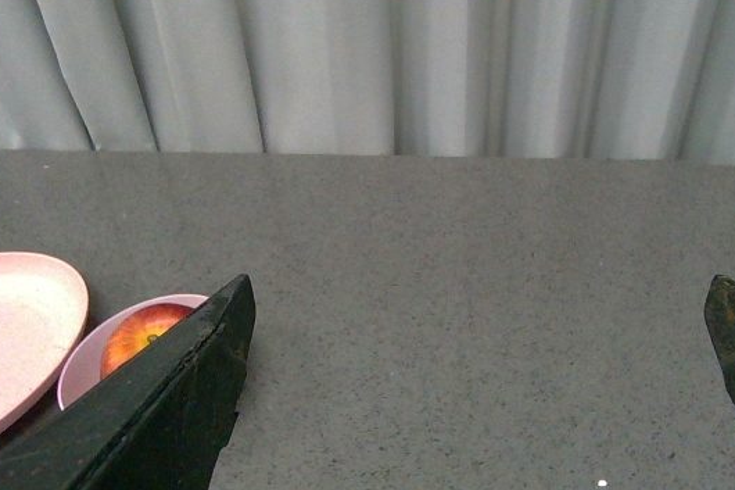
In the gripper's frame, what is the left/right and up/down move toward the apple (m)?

0.204 metres left, 0.223 metres down

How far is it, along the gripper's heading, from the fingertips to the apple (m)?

0.204 metres

